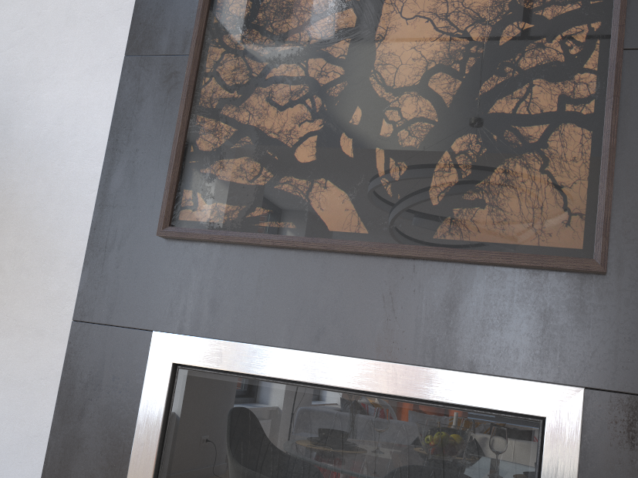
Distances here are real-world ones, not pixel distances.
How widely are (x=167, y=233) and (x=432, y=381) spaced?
0.74 m

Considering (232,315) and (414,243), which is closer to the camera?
(414,243)

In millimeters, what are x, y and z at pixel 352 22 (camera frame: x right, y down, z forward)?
(84, -529, 1688)

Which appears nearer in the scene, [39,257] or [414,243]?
[414,243]

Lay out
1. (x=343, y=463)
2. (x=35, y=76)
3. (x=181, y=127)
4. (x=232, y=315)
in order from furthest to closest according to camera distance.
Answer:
(x=35, y=76)
(x=181, y=127)
(x=232, y=315)
(x=343, y=463)

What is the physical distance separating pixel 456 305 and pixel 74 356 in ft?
3.21

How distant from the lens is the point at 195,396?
1638 millimetres

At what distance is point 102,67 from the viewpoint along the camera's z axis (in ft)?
7.72

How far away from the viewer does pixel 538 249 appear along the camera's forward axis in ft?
4.67

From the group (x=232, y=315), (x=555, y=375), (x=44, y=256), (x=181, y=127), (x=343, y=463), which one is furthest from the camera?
(x=44, y=256)

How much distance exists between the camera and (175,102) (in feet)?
6.00

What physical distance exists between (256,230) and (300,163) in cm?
19

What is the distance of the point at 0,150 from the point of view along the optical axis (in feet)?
7.93

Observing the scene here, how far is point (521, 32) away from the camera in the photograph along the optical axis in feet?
5.06

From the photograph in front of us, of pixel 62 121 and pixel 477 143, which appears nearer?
pixel 477 143

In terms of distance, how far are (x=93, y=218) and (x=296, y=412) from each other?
2.49 ft

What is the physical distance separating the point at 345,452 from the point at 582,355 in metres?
0.55

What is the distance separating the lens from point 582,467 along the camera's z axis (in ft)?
4.33

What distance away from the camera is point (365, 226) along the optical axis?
156 cm

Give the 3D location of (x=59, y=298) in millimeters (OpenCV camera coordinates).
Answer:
(-823, 191, 2205)

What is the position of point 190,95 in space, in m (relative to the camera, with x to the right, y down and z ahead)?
(-0.33, -0.37, 1.79)

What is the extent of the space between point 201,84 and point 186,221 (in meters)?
0.36

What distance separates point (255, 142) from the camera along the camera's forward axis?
5.59 feet
